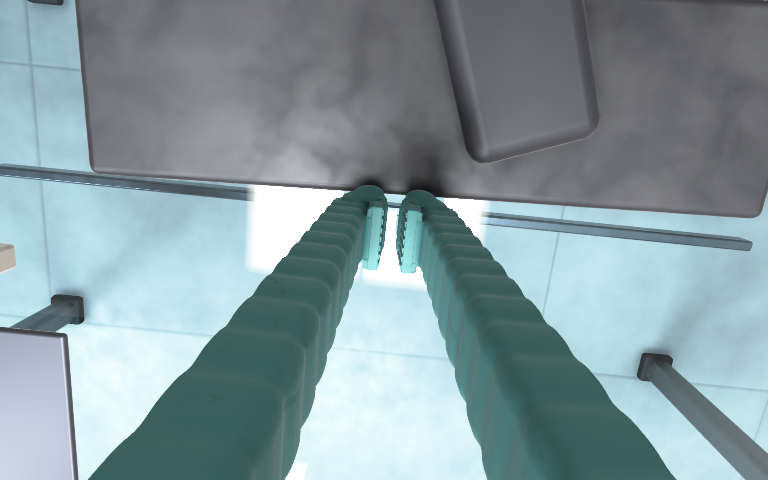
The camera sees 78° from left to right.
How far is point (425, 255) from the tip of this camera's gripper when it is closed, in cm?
5.9

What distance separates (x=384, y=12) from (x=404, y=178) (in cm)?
9.9

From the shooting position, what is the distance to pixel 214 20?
0.285 meters

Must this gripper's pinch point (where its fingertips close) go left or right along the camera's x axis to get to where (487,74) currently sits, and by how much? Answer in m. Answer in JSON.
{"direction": "right", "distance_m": 0.053}

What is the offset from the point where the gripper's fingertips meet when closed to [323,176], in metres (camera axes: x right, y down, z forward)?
(-0.044, -0.033, 0.004)

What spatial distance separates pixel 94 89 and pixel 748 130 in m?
0.405

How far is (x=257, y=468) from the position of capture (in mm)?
81

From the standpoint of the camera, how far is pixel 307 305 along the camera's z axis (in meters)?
0.134

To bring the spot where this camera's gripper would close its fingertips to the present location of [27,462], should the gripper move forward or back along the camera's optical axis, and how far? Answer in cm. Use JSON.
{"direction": "forward", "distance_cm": 6.1}

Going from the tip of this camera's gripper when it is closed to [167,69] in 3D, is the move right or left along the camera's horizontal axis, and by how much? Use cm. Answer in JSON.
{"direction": "left", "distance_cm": 13.8}

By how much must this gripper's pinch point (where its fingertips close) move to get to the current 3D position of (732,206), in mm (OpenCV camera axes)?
(218, -13, 3)

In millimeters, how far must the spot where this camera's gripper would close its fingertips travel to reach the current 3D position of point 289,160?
78

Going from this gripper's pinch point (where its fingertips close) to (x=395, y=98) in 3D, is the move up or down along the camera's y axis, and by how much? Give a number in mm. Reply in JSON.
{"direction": "up", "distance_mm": 79}

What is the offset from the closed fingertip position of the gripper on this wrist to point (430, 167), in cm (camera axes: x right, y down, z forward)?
(2.5, -3.8, 0.1)

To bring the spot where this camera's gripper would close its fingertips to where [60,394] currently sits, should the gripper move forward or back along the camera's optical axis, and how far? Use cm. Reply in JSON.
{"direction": "forward", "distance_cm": 4.5}

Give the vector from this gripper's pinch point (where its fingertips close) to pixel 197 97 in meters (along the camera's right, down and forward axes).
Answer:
(-0.121, -0.080, -0.007)

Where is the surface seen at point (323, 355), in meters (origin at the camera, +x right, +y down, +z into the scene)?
(-0.019, 0.036, 0.148)

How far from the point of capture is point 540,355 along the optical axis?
0.118 m

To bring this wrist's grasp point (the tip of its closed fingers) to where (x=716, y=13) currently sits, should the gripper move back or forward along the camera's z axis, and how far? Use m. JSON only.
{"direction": "back", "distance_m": 0.025}

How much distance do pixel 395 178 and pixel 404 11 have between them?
0.098 metres
